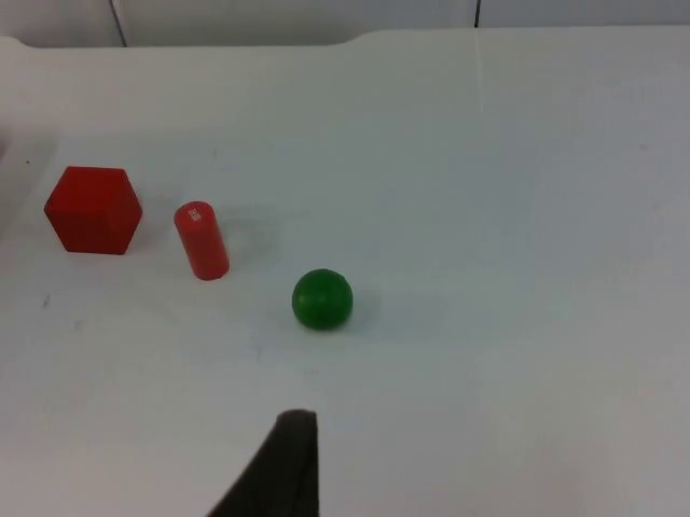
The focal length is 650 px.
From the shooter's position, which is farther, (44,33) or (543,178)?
(44,33)

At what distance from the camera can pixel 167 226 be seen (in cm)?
55.1

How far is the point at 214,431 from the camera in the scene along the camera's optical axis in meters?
0.43

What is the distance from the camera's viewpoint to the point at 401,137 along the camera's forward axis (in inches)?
24.12

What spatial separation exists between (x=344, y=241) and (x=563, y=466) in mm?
235

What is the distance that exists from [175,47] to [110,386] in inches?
16.92

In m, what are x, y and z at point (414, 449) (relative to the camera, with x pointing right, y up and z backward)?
(0.044, -0.108, -0.412)

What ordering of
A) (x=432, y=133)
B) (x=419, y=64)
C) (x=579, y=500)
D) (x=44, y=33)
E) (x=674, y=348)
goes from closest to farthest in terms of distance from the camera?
1. (x=579, y=500)
2. (x=674, y=348)
3. (x=432, y=133)
4. (x=419, y=64)
5. (x=44, y=33)

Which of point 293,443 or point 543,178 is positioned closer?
point 293,443

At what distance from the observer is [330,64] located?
69.7 centimetres

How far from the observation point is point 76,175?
522 millimetres

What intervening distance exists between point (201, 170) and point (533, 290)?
309 millimetres

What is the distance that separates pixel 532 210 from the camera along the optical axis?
0.54 m

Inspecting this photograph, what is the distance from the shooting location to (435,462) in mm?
406

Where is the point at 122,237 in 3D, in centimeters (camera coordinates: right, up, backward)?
(-17.6, 3.2, -52.6)

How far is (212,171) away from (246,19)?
0.785 ft

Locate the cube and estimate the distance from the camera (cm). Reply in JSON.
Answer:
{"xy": [94, 211], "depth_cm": 49.5}

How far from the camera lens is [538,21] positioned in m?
0.72
